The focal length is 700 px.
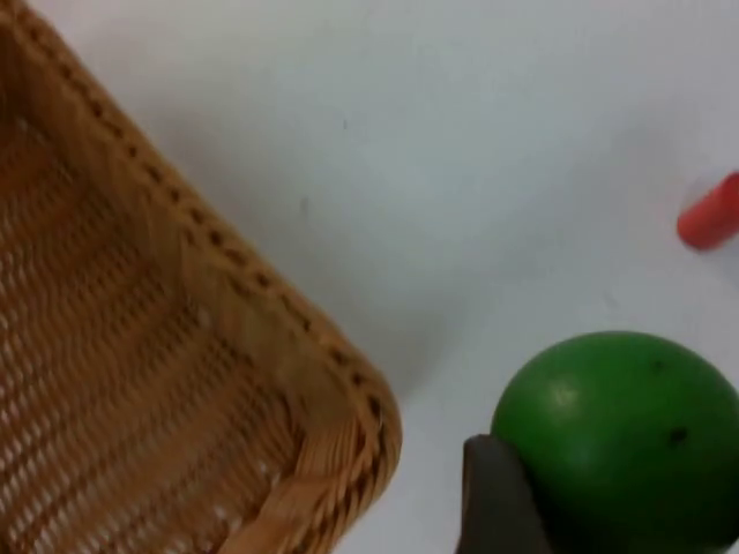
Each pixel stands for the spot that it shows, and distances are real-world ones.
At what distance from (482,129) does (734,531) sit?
36.6cm

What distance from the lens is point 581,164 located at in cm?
43.6

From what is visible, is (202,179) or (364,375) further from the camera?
(202,179)

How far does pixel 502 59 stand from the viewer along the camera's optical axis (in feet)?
1.496

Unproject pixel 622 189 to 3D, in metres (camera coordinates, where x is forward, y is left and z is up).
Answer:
(0.431, -0.155, 0.065)

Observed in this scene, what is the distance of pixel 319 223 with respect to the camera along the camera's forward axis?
0.428 metres

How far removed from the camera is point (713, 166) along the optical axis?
434mm

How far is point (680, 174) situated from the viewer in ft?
1.421

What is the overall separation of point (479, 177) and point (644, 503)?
0.349 metres

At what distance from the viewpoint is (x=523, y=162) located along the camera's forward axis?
43.7 centimetres

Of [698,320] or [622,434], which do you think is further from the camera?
[698,320]

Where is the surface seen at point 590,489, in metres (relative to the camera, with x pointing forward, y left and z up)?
(0.105, -0.033, -0.028)

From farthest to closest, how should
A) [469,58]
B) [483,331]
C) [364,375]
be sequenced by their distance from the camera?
[469,58], [483,331], [364,375]

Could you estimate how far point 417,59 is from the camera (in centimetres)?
45.7

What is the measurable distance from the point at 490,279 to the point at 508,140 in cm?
9.2

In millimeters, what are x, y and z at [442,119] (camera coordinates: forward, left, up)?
(445, -47, 112)

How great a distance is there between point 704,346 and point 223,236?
0.945 ft

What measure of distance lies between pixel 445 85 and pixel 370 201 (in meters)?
0.092

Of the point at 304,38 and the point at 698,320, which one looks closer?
the point at 698,320

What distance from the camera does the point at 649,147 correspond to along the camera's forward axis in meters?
0.438

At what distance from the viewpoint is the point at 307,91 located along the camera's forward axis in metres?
0.452

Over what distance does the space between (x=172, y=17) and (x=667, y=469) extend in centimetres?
45.4

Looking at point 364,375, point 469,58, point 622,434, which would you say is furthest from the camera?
point 469,58
